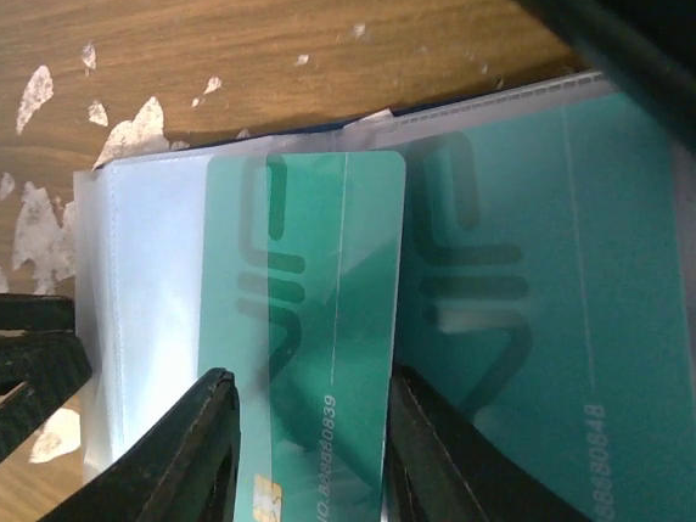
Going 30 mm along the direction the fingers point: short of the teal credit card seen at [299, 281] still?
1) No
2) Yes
1
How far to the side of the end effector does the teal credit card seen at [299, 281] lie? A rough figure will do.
2 mm to the left
